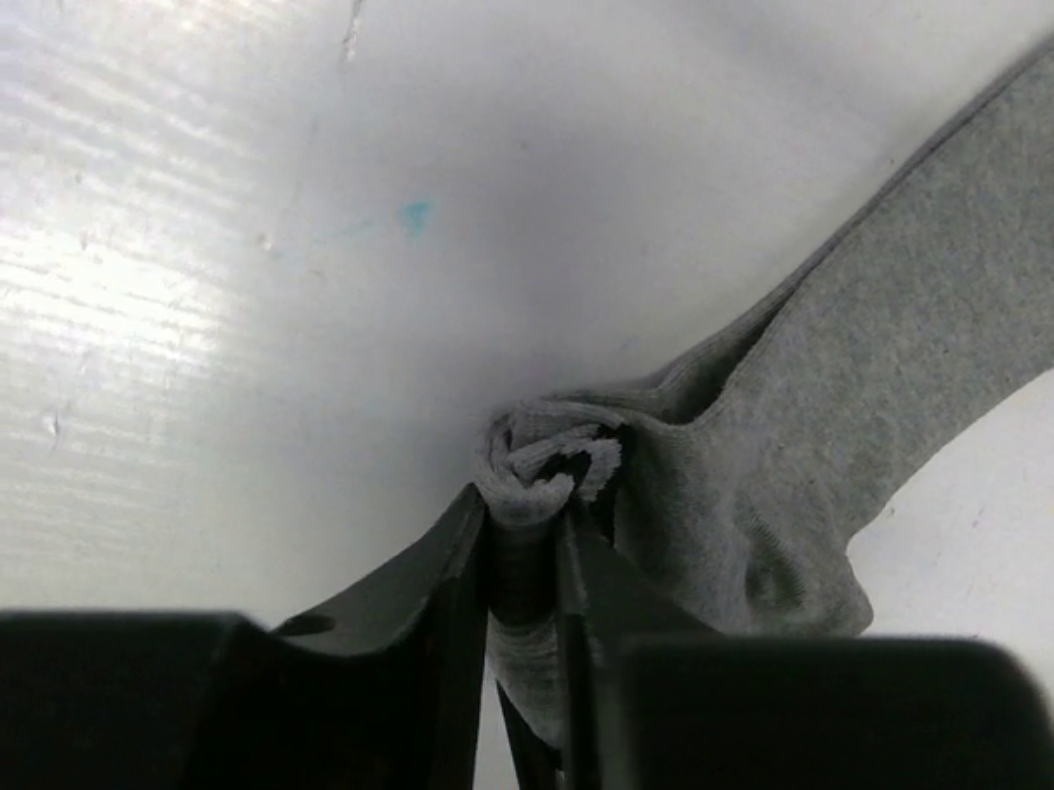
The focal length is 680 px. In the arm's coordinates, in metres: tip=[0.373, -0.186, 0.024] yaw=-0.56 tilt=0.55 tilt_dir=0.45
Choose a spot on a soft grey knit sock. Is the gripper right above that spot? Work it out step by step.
Soft grey knit sock: pixel (966, 282)
Spot straight below the gripper: (526, 501)
Offset right in the image ≈ 0.119 m
Offset up in the image ≈ 0.039 m
Image right, in the arm's axes = (cos(yaw), sin(yaw)) = (cos(-0.56), sin(-0.56)) = (0.847, -0.531)
Image up, in the arm's axes = (-sin(yaw), cos(yaw)) = (0.531, 0.847)
Move = offset right × image right + offset up × image up = 0.119 × (0.847, -0.531) + 0.039 × (0.531, 0.847) = (0.122, -0.030) m
New position = tip + move = (0.373, -0.186) + (0.122, -0.030) = (0.495, -0.216) m
Length of the move = √(0.122² + (-0.030)²) = 0.126 m
Lined up (within 0.02 m)? 0.126 ≥ 0.02, so no
